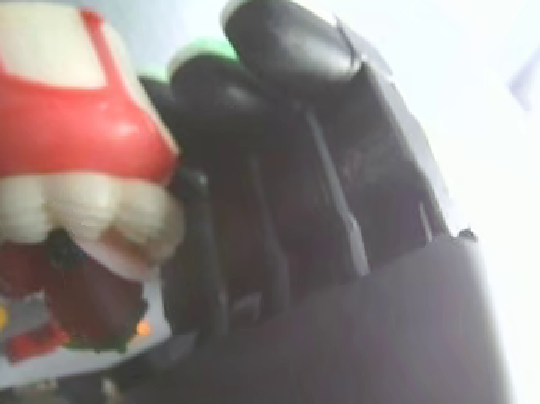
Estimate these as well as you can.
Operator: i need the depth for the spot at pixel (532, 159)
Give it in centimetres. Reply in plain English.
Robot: Roughly 21.9 cm.
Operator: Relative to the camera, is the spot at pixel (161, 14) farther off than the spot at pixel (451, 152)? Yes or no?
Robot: no
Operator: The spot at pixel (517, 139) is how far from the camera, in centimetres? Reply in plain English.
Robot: 22.1 cm from the camera.
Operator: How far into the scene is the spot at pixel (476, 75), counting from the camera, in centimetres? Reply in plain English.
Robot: 22.9 cm, roughly.
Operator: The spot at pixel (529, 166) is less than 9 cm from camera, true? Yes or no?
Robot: no
